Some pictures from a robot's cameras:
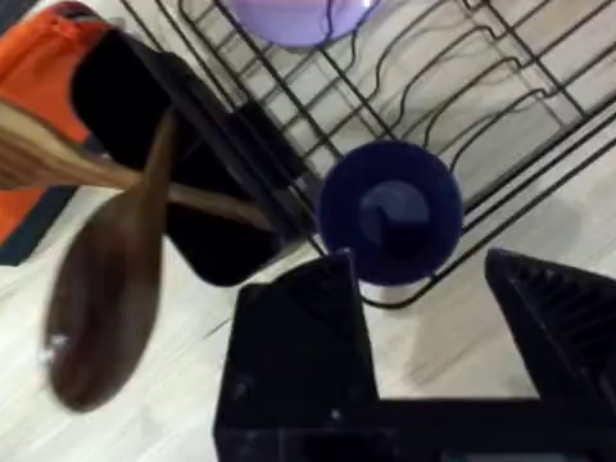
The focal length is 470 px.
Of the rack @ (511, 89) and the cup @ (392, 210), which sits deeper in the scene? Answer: the rack
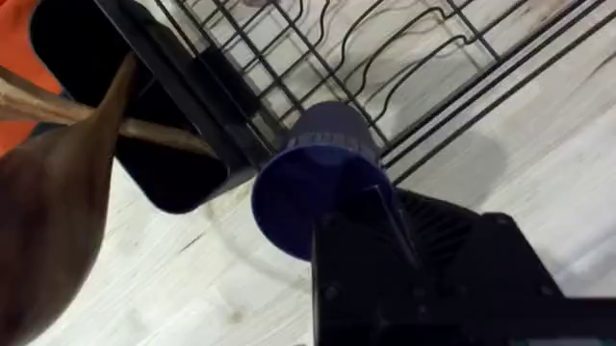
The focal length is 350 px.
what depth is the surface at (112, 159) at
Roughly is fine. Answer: approximately 18 cm
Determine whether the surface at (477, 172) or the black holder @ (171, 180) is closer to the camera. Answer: the black holder @ (171, 180)
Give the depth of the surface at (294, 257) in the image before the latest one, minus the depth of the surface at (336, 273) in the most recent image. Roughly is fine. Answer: 26 cm
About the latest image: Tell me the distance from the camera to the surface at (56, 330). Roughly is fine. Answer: approximately 36 cm
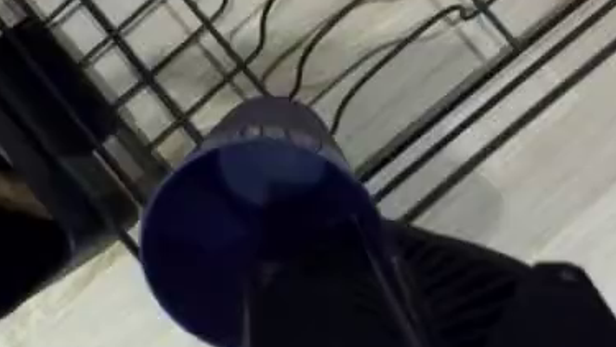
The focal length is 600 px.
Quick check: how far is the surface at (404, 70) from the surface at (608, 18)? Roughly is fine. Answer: approximately 11 cm
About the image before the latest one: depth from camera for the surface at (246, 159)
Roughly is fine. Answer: approximately 23 cm
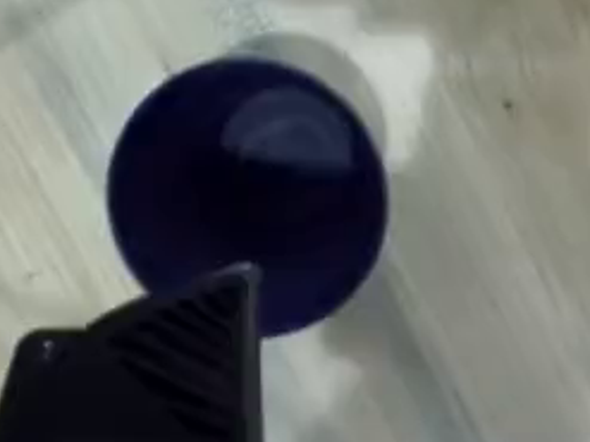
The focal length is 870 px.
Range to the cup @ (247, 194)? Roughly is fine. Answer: approximately 33 cm
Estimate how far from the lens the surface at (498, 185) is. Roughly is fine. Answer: approximately 32 cm
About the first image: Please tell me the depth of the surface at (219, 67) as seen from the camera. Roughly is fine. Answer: approximately 38 cm
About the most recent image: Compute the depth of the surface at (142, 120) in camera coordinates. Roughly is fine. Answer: approximately 23 cm
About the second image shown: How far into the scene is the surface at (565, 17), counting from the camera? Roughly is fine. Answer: approximately 29 cm
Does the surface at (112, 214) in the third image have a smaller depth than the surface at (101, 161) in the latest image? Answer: yep
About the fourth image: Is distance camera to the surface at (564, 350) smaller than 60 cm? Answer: yep
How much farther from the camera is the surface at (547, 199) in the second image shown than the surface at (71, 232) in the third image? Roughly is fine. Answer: 12 cm
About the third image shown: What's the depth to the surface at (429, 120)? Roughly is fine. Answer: approximately 32 cm
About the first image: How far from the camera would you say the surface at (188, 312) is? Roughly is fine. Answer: approximately 39 cm
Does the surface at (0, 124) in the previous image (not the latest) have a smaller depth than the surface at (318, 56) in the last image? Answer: yep
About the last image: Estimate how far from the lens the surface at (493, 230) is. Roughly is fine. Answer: approximately 33 cm
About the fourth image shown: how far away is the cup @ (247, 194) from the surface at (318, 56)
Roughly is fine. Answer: approximately 6 cm
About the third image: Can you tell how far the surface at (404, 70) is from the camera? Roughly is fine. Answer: approximately 32 cm
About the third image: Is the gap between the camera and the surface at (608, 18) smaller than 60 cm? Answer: yep
